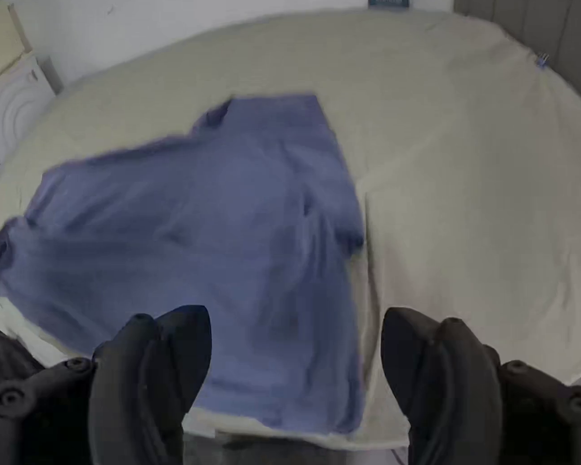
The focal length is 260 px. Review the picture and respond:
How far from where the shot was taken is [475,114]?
0.279 meters

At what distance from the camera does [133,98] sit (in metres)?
0.503

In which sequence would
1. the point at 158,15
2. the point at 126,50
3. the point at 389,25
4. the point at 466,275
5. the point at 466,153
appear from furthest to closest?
the point at 126,50, the point at 158,15, the point at 389,25, the point at 466,153, the point at 466,275

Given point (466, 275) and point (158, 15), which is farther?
point (158, 15)

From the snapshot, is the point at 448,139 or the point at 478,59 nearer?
the point at 448,139

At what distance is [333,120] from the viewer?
1.048ft

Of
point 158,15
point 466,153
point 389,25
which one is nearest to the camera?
point 466,153

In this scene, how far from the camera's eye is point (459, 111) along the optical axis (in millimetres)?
287

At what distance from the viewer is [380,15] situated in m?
0.590

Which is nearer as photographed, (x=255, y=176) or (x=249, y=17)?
(x=255, y=176)

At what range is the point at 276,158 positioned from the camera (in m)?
0.277

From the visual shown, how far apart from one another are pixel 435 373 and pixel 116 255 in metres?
0.297

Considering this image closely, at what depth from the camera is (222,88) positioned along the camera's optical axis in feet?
1.386

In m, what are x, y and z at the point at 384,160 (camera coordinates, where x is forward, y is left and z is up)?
(0.273, -0.108, 0.081)

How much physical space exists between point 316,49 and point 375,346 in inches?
22.04

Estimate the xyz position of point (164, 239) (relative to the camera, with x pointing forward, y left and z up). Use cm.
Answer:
(25.1, 13.2, -1.1)

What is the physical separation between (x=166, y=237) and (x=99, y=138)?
1.263 feet

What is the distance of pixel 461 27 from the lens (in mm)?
451

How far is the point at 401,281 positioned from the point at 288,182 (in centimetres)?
14.8

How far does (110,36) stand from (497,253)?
5.344ft

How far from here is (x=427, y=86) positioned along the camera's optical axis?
326mm

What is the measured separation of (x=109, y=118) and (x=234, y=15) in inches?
29.68

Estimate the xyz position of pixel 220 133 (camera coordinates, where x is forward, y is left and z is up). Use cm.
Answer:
(31.5, 9.4, 13.0)
